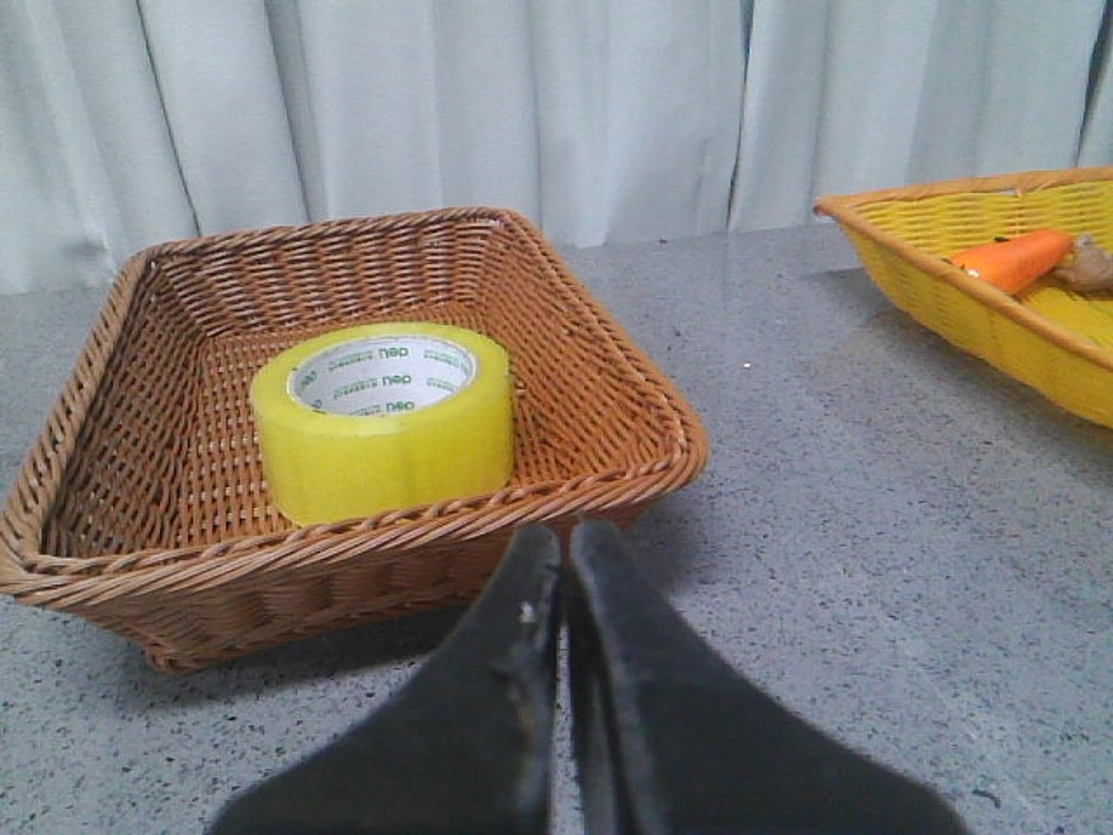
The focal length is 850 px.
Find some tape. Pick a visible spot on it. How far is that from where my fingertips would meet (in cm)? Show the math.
Where the fingertips would meet: pixel (554, 626), depth ≈ 11.6 cm
Tape: pixel (373, 442), depth ≈ 32.4 cm
Forward = object depth - fingertip depth = 32.4 - 11.6 = 20.8 cm
Right of the fingertips ≈ -6.9 cm
Down from the fingertips ≈ -1.0 cm
Distance = √(forward² + right² + down²) = √(20.8² + (-6.9)² + (-1.0)²) = 21.9 cm
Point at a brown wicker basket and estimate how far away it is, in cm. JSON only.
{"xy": [141, 526], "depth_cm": 34.8}
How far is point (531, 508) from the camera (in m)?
0.280
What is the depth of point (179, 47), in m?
0.575
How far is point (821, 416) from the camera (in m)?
0.458
